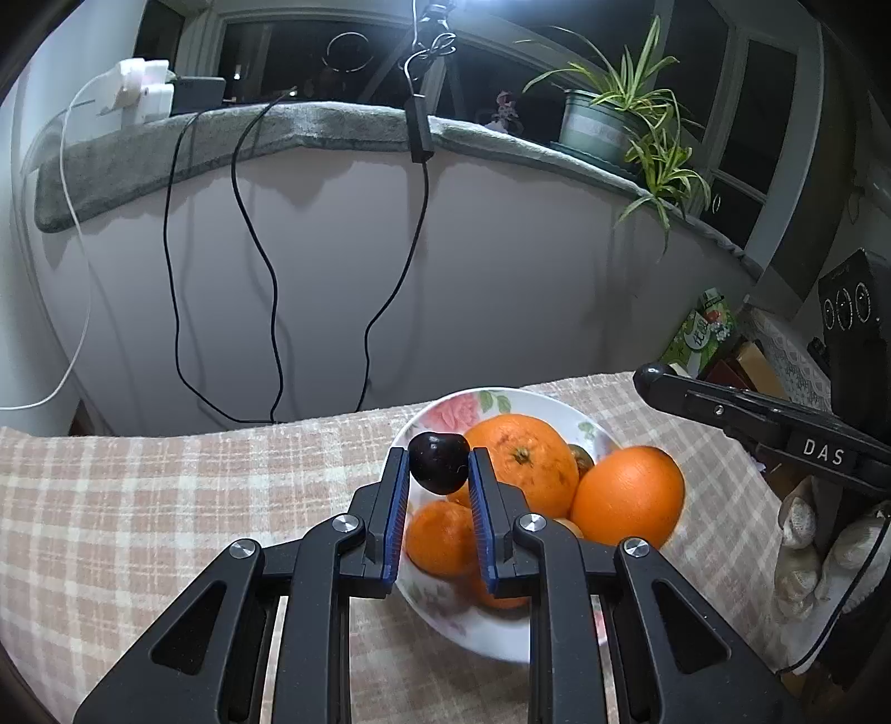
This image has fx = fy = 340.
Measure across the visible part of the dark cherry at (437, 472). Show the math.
True size ≈ 2.3 cm
Edge pixels: (436, 494), (439, 433)
Apparent size = √((439 − 436)² + (494 − 433)²) = 61 px
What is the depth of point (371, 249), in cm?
34.0
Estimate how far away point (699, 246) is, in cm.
51.7
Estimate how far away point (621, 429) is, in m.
0.284
